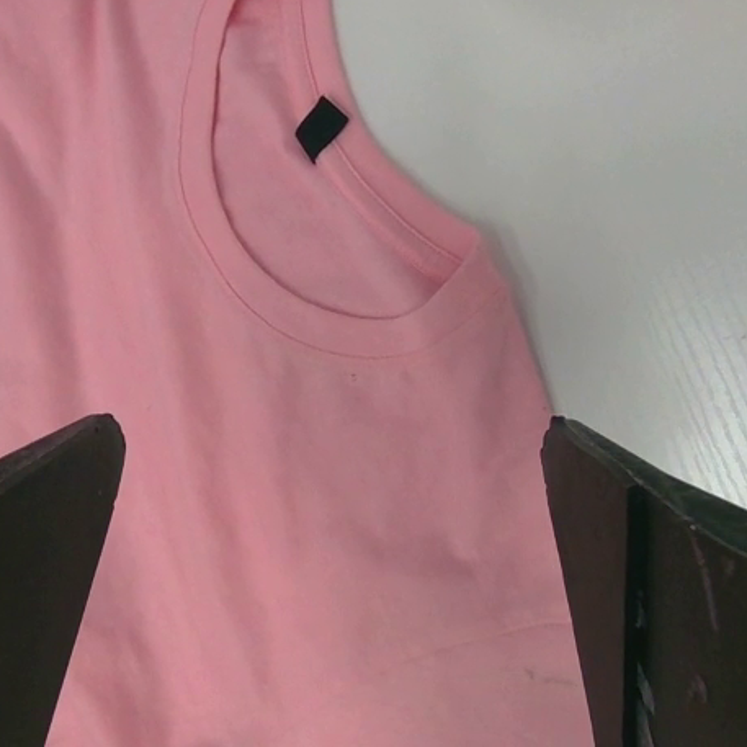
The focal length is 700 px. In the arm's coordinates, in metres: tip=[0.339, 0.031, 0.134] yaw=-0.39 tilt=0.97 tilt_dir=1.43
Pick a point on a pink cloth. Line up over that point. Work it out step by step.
Pink cloth: pixel (13, 231)
Going straight down, the gripper lands at: (450, 414)
Gap right in the picture ~ -0.210 m
Gap up in the picture ~ 0.087 m
Picture right, in the arm's axes = (cos(yaw), sin(yaw)) = (cos(-0.39), sin(-0.39)) = (0.925, -0.380)
Picture up, in the arm's axes = (-sin(yaw), cos(yaw)) = (0.380, 0.925)
Move = gap right * picture right + gap up * picture up = -0.210 * (0.925, -0.380) + 0.087 * (0.380, 0.925) = (-0.161, 0.160) m
New position = tip + move = (0.339, 0.031) + (-0.161, 0.160) = (0.178, 0.191) m
Distance to move = sqrt((-0.161)**2 + 0.160**2) = 0.227 m
Lined up already (within 0.02 m)? 0.227 >= 0.02, so no
